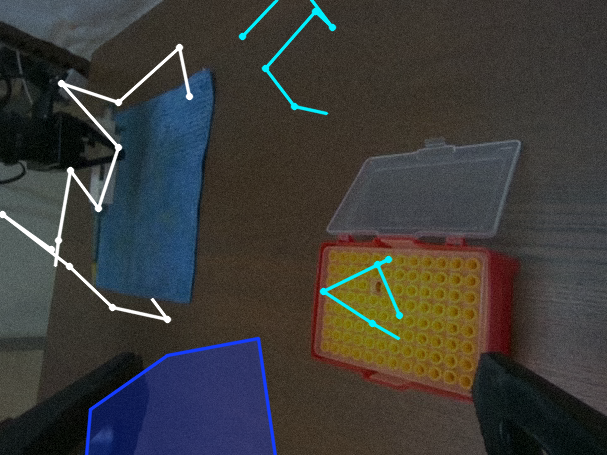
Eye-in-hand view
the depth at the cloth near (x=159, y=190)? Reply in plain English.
About 59.4 cm from the camera.
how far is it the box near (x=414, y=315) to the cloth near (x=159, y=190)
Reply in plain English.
Around 45.5 cm, point to point.
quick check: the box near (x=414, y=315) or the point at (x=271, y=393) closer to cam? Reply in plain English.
The box near (x=414, y=315) is the nearer one.
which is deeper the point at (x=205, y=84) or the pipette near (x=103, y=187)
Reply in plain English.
The pipette near (x=103, y=187), by depth.
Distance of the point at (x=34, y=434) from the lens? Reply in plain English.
Approximately 6.6 cm.
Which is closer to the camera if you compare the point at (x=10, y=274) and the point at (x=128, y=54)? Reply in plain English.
the point at (x=128, y=54)
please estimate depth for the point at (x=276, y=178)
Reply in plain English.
43.4 cm or so.
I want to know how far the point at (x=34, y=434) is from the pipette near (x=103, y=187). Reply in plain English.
67.3 cm or so.
